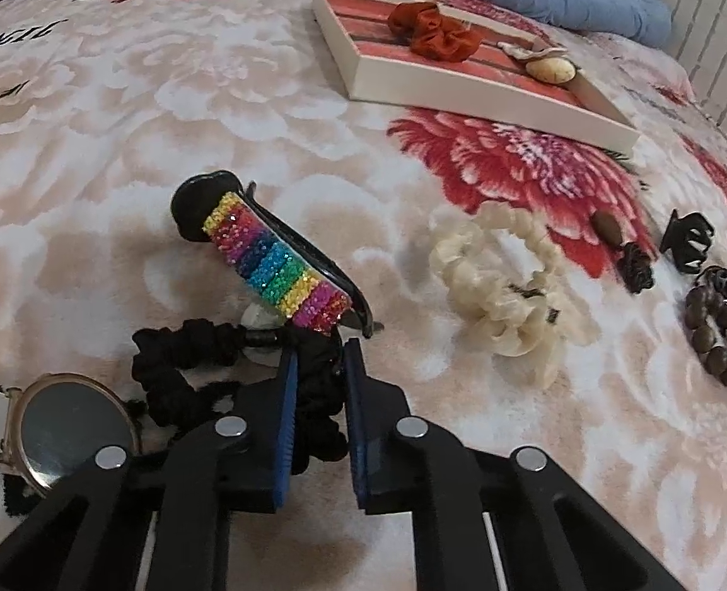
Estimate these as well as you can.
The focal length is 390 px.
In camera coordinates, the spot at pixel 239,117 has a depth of 8.0 inches.
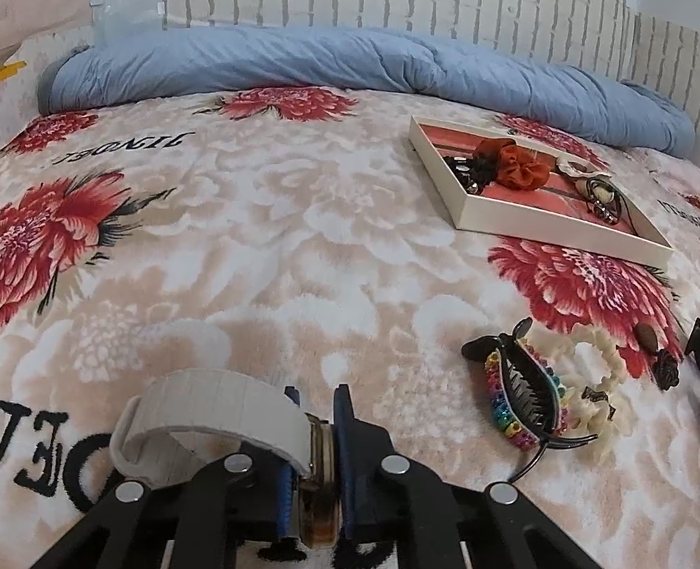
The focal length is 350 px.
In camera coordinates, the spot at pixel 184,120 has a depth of 19.6 inches.
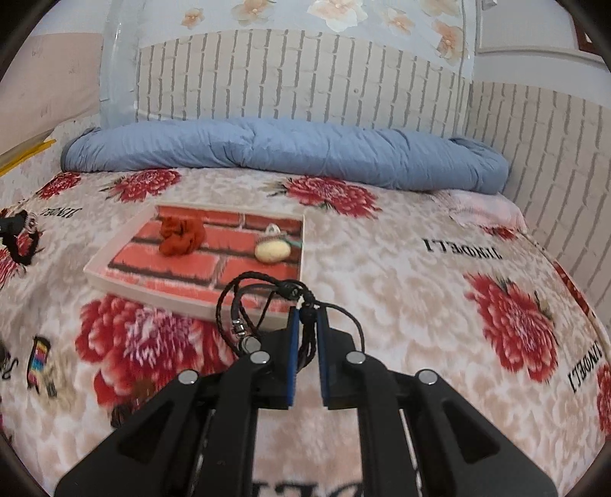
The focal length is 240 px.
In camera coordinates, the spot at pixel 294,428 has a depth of 6.9 inches.
